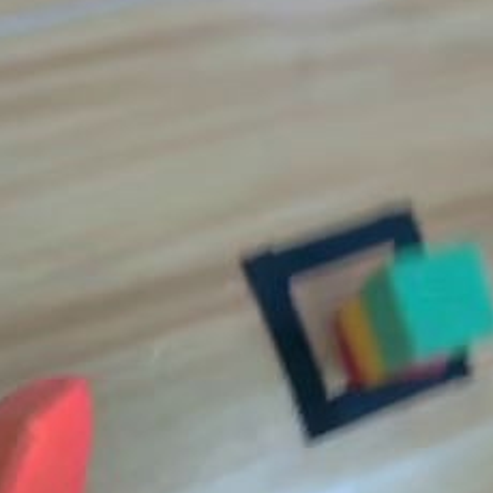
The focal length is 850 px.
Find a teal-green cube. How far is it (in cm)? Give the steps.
Position in the image: (431, 303)
Opposite edges: (369, 320), (490, 283)
Size in pixels = sqrt((490 - 369)**2 + (320 - 283)**2) = 127 px
Real size ~ 5.6 cm
Depth = focal length * real size / size in pixels = 850 * 5.6 / 127 = 37.5 cm
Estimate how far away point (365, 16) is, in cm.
48.1
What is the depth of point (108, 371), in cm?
41.8
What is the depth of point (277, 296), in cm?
44.3
